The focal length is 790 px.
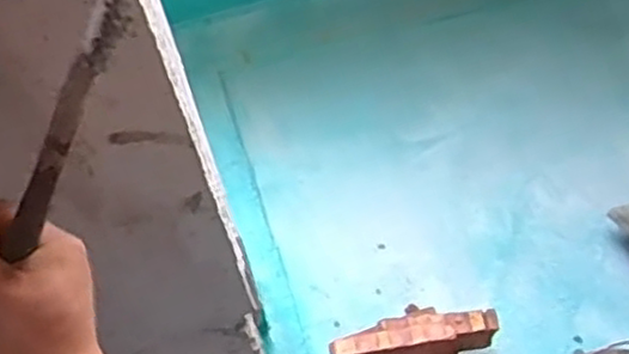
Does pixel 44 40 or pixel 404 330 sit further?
pixel 404 330

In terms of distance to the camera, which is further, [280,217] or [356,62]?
[356,62]

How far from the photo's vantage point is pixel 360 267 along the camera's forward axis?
65.12 inches

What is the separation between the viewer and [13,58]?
48.2 centimetres

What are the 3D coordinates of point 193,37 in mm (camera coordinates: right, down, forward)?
(-264, -303, 1779)

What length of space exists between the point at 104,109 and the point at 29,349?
7.89 inches

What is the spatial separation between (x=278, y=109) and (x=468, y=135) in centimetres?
43.3

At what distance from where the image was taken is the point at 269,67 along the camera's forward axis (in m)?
1.827

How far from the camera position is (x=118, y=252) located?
0.737m

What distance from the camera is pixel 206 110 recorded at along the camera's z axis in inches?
69.42

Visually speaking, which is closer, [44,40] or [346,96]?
[44,40]

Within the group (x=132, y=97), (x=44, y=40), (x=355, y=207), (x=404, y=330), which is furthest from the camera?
(x=355, y=207)

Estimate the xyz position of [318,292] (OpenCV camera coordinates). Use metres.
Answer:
(0.010, 0.241, 1.629)

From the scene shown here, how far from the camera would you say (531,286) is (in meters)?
1.612

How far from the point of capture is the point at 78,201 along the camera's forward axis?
0.636 meters

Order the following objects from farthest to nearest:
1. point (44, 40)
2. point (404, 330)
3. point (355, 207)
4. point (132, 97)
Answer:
point (355, 207), point (404, 330), point (132, 97), point (44, 40)

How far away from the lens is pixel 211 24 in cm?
178.2

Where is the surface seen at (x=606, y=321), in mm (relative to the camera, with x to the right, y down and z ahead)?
(602, 296, 1576)

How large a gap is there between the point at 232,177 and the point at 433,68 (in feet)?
1.824

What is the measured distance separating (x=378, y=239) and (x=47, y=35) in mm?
1251

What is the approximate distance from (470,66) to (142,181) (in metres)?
1.345

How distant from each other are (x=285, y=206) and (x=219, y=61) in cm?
36.6

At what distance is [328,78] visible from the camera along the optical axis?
185.1 centimetres
